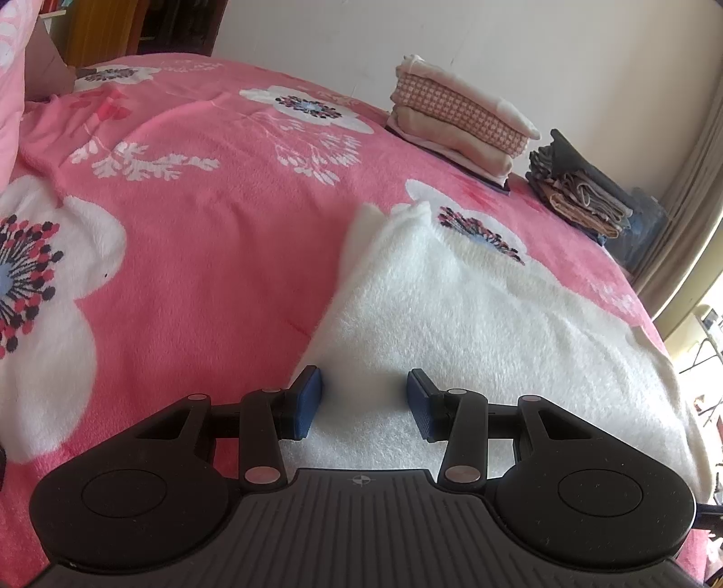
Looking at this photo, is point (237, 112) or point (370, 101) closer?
point (237, 112)

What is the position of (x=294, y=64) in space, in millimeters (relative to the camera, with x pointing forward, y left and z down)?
(1362, 334, -1156)

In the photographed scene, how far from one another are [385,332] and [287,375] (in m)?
0.054

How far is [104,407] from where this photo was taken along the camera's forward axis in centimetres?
11.5

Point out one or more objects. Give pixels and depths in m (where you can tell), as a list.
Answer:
- pink plush bed blanket (204, 226): 0.221 m
- curtain (692, 199)
- fluffy white fleece garment (475, 326): 0.193 m
- plain cream wall (497, 50): 1.144 m

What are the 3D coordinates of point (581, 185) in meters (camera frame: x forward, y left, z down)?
(0.607, -0.485, -0.251)

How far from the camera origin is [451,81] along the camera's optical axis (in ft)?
1.709

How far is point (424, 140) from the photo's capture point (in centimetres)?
60.7

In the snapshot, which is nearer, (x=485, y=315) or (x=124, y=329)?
(x=124, y=329)

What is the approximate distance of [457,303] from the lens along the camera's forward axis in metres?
0.203

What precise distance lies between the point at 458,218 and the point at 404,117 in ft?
1.039

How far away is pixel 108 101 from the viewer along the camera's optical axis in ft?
1.026

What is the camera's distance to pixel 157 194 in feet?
0.745

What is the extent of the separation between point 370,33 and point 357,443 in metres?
1.683

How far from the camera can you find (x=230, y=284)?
7.66 inches

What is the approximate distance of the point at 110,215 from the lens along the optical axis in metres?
0.194

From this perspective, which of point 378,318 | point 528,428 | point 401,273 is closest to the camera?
point 528,428

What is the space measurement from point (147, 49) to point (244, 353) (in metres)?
2.772
